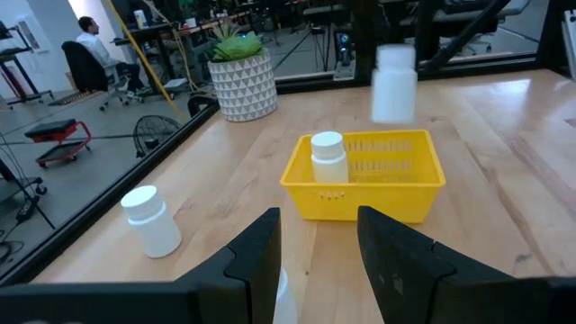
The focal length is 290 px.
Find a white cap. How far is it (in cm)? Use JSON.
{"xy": [327, 142], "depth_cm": 30.7}
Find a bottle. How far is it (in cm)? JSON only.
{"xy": [150, 220], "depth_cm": 29.2}
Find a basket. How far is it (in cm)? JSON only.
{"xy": [394, 170], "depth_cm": 36.0}
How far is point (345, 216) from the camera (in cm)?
30.4
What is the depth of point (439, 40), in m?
1.070
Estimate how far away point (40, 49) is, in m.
3.884
